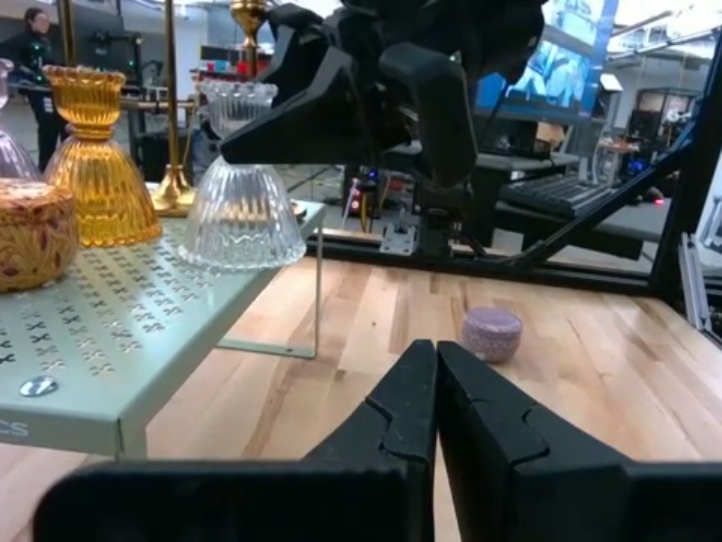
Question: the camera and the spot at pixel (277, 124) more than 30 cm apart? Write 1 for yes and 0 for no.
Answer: 0

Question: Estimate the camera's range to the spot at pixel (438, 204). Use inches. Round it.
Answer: 29 in

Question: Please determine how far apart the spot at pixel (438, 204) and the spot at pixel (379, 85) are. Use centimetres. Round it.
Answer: 52 cm

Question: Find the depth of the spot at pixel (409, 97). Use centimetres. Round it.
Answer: 21 cm

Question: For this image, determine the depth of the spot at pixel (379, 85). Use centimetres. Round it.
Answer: 23 cm

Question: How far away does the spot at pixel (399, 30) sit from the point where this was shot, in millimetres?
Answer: 221 mm

